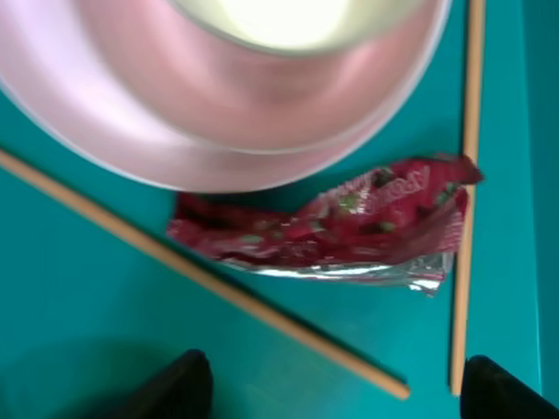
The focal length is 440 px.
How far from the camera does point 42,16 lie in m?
0.187

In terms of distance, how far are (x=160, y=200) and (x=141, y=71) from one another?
5.6cm

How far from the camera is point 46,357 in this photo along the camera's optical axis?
22.5cm

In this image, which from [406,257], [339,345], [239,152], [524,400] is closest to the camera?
[524,400]

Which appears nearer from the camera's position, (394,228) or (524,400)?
(524,400)

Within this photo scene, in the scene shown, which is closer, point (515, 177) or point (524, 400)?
point (524, 400)

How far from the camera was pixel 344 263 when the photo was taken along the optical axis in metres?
0.176

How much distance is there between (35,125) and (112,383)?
0.416ft

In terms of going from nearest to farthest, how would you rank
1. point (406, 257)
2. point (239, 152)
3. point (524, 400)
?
point (524, 400) < point (406, 257) < point (239, 152)

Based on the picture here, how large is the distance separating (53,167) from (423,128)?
16.5 cm

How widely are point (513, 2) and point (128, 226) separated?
0.199 metres

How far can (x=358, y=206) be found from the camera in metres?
0.190

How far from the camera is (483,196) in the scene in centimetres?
19.9

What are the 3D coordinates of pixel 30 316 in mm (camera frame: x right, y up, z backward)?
(-116, -51, -221)

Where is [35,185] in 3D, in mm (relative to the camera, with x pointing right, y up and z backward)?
(-105, 10, -206)

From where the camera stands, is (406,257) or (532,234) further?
(532,234)

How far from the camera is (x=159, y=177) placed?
0.187 metres

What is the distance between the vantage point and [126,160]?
0.615 ft

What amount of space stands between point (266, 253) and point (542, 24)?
155mm

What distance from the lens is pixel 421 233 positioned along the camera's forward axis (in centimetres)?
17.4

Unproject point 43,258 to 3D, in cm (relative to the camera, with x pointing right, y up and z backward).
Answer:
(-10.7, -2.3, -21.4)

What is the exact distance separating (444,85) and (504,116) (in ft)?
0.107

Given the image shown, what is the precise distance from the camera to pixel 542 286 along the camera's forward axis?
0.206m
